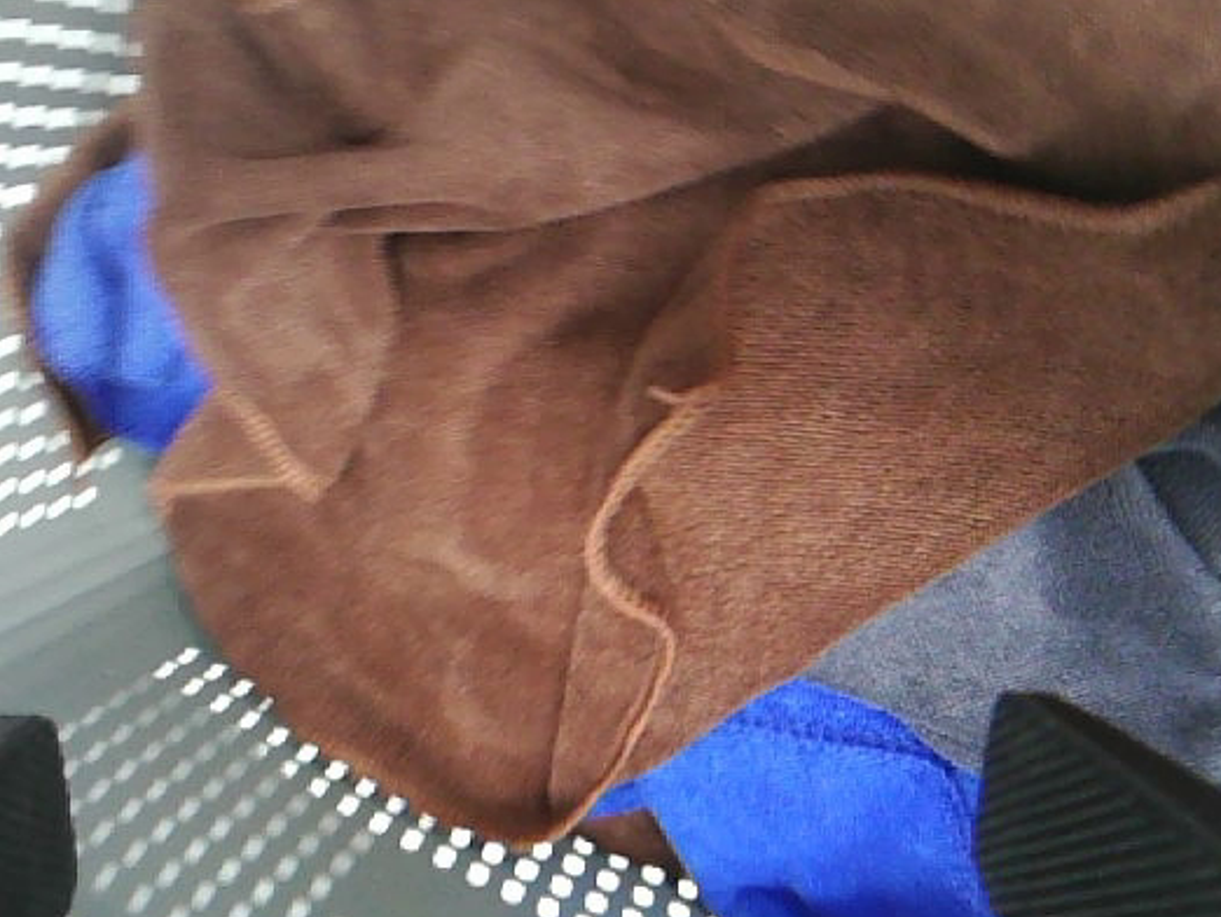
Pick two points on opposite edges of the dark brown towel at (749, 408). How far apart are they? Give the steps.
True span ~ 24.5 cm
Opposite edges: (202, 408), (1208, 408)
Apparent span = 1208 - 202 = 1006 px
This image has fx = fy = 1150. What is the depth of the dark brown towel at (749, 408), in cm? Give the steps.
Depth = focal length * true span / apparent span = 1150 * 24.5 / 1006 = 28.0 cm
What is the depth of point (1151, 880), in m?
0.09
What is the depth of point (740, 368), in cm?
26.0
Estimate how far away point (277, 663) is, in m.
0.35
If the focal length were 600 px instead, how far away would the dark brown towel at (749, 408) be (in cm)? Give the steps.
Depth = focal length * true span / apparent span = 600 * 24.5 / 1006 = 14.6 cm
